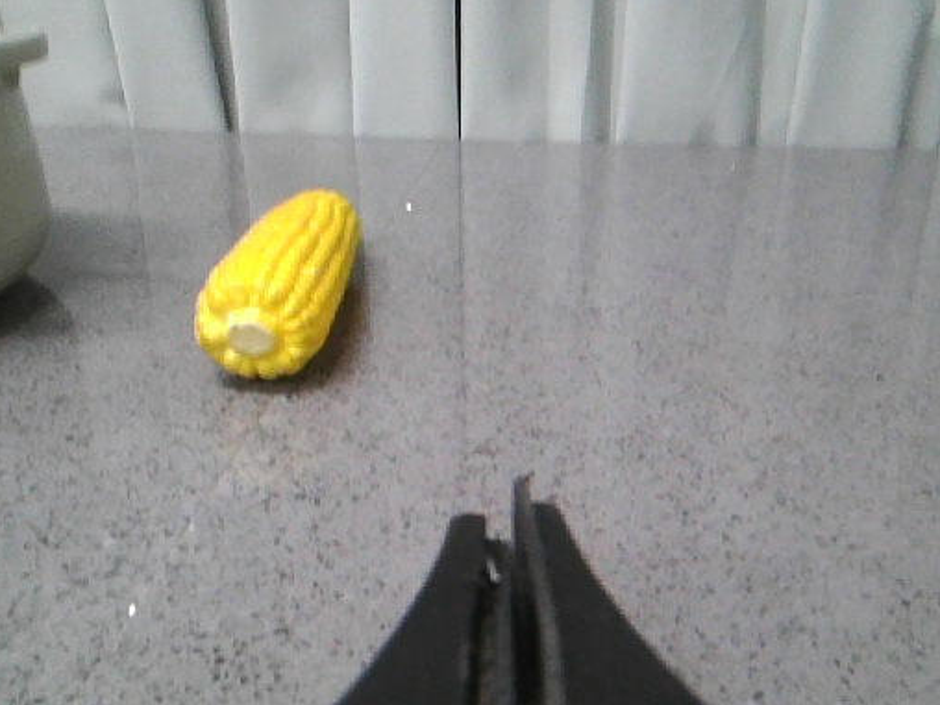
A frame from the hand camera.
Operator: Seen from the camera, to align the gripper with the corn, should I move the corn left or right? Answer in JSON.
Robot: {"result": "right"}
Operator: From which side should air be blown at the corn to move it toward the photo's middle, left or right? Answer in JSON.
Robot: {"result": "left"}
